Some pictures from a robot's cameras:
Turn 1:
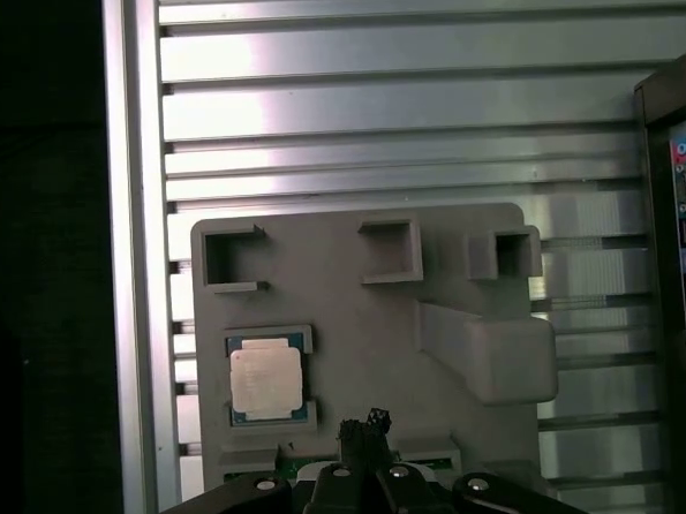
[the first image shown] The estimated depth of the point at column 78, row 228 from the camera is 1.124 meters.
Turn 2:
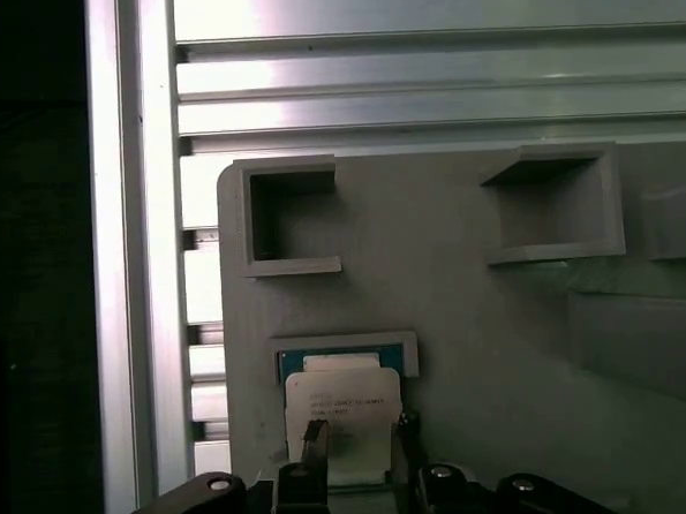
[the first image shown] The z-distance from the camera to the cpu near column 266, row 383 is 0.277 meters.
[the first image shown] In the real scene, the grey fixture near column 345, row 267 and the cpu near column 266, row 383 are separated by 0.087 meters, point to point.
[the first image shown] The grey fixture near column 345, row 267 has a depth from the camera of 0.297 meters.
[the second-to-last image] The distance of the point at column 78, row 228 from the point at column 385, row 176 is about 1.069 meters.
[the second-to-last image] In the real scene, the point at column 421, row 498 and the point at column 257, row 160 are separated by 0.248 meters, point to point.
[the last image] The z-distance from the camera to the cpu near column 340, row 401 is 0.167 meters.
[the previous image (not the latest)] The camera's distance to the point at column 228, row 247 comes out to 0.295 meters.
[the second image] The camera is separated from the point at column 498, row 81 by 0.200 meters.
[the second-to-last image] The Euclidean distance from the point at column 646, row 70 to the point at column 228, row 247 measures 0.308 meters.
